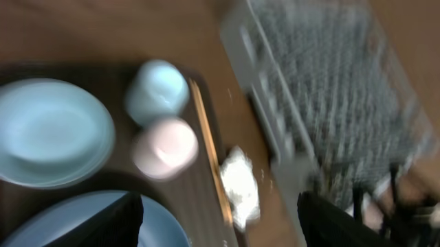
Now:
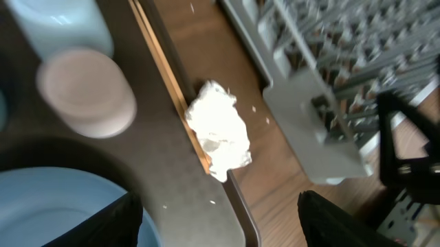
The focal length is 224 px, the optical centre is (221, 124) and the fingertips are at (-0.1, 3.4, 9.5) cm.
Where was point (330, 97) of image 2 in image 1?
[321, 178]
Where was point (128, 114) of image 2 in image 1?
[184, 166]
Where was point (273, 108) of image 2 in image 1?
[278, 178]
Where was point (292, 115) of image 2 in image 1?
[292, 185]
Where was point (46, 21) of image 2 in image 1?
[158, 100]
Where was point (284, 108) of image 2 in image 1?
[286, 179]
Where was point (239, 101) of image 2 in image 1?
[254, 166]
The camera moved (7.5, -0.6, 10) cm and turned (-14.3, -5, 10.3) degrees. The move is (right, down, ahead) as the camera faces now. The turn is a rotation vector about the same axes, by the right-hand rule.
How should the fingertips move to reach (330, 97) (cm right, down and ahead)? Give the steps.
Match in image 1: (321, 178)
Lens distortion: small
With the camera's turn undone = (321, 178) rotated by (14.3, 5, -10.3) degrees = (347, 102)
Parallax in x = 347 - 330 = 17 px
Pixels from centre = 347 - 221 = 126 px
Depth = (focal length * move right - pixels from centre * move ahead) / parallax = (224 * 7.5 - 126 * 10) / 17 = (1680 - 1260) / 17 = 420 / 17 = 24.7 cm
Right of the camera = (x - centre x) * depth / focal length = (330 - 221) * 24.7 / 224 = 12.0 cm
Down from the camera = (y - centre y) * depth / focal length = (97 - 124) * 24.7 / 224 = -3.0 cm
Offset = (right, down, depth) - fingertips = (12.0, -3.0, 24.7) - (-0.1, 3.4, 9.5) = (12.1, -6.4, 15.2) cm
Is that point where the fingertips would close? no
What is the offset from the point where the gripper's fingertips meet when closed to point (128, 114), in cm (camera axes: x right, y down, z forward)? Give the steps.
Match in image 1: (184, 166)
Lens distortion: small
With the camera's turn undone = (184, 166) rotated by (14.3, 5, -10.3) degrees = (207, 114)
Parallax in x = 207 - 128 = 79 px
Pixels from centre = 207 - 221 = -14 px
Depth = (focal length * move right - pixels from centre * move ahead) / parallax = (224 * 7.5 - (-14) * 10) / 79 = (1680 - (-140)) / 79 = 1820 / 79 = 23.0 cm
Right of the camera ≈ -9.7 cm
Down from the camera ≈ -1.0 cm
Offset = (right, down, depth) - fingertips = (-9.7, -1.0, 23.0) - (-0.1, 3.4, 9.5) = (-9.6, -4.4, 13.5) cm
Is that point where the fingertips would close? no
